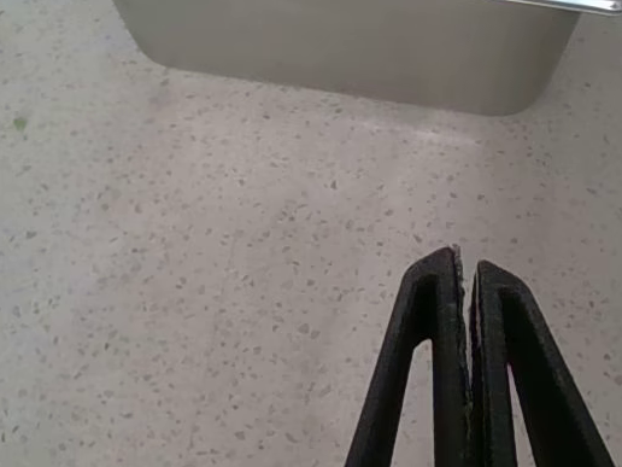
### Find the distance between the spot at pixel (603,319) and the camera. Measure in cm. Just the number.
27.9

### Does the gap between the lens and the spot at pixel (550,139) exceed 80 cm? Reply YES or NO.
NO

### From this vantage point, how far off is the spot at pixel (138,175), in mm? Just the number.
327

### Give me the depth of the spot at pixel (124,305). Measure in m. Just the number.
0.298

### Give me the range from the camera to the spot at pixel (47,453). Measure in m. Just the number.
0.273

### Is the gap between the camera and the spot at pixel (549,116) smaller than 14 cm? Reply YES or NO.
NO

